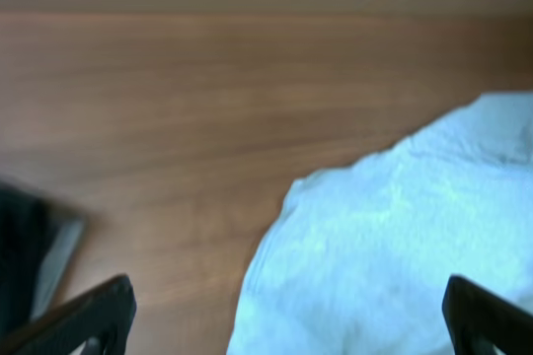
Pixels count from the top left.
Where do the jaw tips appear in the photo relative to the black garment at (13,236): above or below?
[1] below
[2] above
1
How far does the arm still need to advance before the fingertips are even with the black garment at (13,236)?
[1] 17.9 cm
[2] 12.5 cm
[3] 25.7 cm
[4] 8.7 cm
2
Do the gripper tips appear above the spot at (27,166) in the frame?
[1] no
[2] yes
1
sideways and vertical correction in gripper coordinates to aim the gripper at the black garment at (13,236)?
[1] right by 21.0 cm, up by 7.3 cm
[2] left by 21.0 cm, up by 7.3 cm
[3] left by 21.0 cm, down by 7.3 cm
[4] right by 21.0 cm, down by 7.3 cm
3
